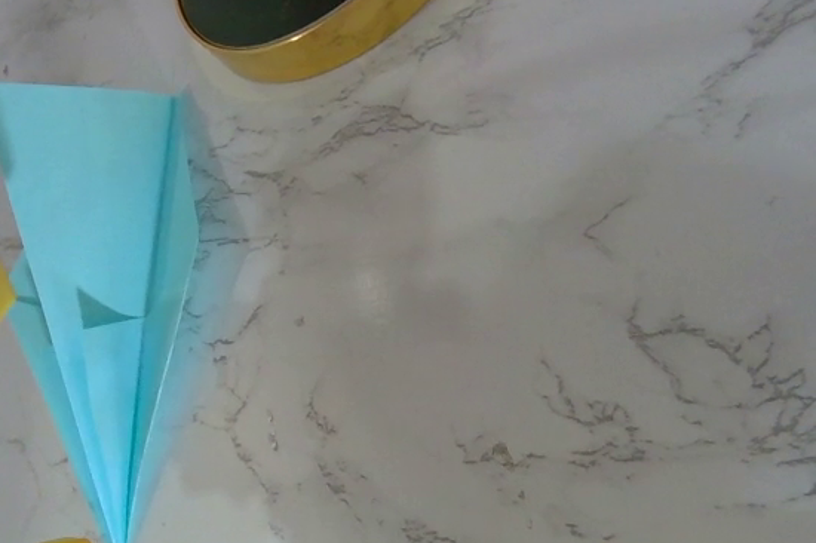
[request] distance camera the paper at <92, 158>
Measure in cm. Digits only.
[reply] 23.9
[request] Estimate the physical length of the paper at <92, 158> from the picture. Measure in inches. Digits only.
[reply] 7.0
